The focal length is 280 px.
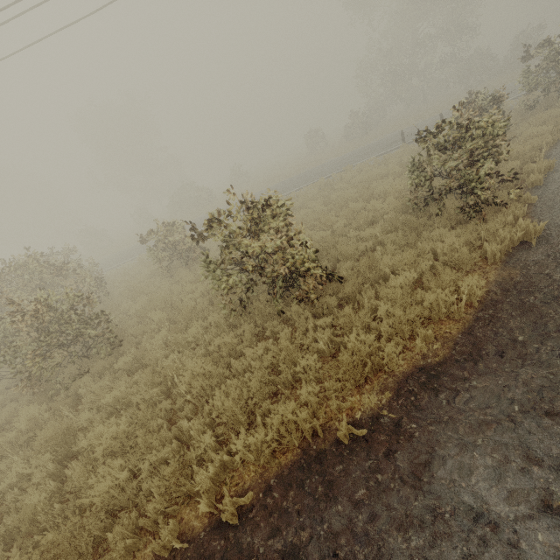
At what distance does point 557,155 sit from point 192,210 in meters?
30.5

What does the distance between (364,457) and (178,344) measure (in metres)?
4.96

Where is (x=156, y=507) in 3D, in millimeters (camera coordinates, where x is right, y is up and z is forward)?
(-1565, -2870, 3539)

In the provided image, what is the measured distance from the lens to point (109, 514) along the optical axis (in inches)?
159

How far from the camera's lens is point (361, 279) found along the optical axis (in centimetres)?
620

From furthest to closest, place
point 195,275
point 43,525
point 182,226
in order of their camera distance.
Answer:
point 182,226
point 195,275
point 43,525

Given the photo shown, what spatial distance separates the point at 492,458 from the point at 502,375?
113 centimetres

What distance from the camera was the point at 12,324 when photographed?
22.0 feet

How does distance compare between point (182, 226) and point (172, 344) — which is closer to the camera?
point (172, 344)

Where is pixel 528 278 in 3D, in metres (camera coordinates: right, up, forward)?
(4.32, 0.02, 4.87)

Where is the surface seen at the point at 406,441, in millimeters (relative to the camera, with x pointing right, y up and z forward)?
(1542, -1968, 3414)

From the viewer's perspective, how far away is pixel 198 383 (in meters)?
5.09

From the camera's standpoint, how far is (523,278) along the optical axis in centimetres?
491

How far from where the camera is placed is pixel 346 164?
19828mm

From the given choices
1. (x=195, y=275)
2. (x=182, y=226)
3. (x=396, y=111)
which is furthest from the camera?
(x=396, y=111)

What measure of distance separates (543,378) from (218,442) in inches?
178

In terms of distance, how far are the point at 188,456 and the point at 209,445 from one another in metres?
0.34

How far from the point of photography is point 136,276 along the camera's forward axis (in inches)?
583

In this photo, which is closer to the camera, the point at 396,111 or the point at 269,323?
the point at 269,323

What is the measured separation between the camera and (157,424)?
4.95m

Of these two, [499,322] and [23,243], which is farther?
[23,243]
